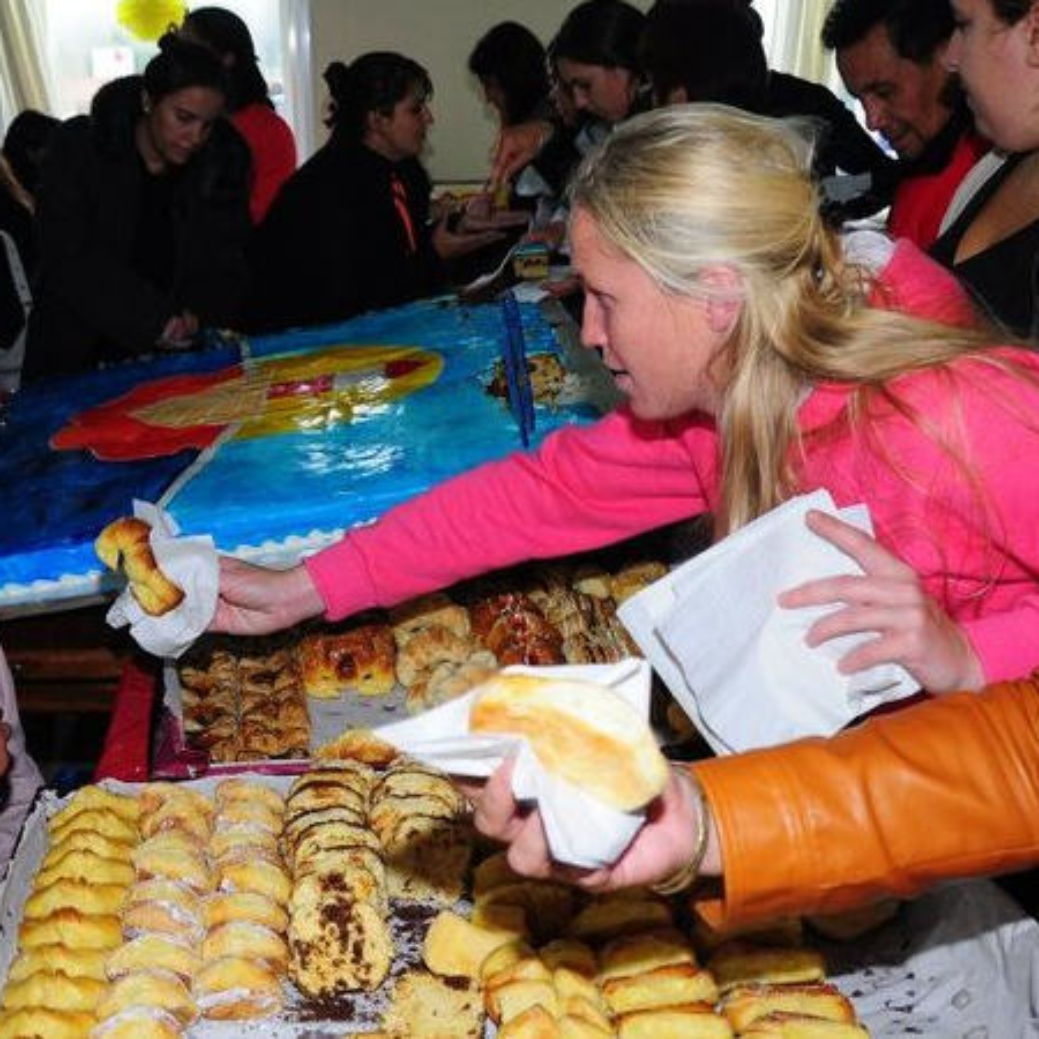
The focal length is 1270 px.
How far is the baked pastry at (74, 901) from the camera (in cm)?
222.7
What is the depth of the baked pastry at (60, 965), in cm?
209.8
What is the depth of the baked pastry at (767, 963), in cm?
199.6
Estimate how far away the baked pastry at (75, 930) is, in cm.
215.8
